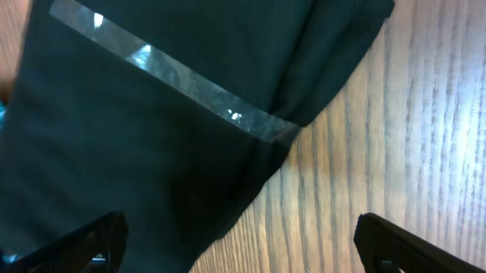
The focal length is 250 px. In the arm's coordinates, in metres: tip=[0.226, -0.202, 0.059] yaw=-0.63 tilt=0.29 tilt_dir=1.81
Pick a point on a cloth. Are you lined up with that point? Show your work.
Cloth: pixel (114, 146)
Going straight down, the gripper lands at: (261, 172)
Offset right in the image ≈ -0.098 m
Offset up in the image ≈ 0.010 m
Image right, in the arm's axes = (cos(yaw), sin(yaw)) = (cos(-0.63), sin(-0.63)) = (0.808, -0.589)
Image up, in the arm's axes = (-sin(yaw), cos(yaw)) = (0.589, 0.808)
Move = offset right × image right + offset up × image up = -0.098 × (0.808, -0.589) + 0.010 × (0.589, 0.808) = (-0.073, 0.066) m
Goal = tip + move = (0.226, -0.202) + (-0.073, 0.066) = (0.153, -0.136) m
Length of the move = √((-0.073)² + 0.066²) = 0.098 m
Lined up (within 0.02 m)? 0.098 ≥ 0.02, so no
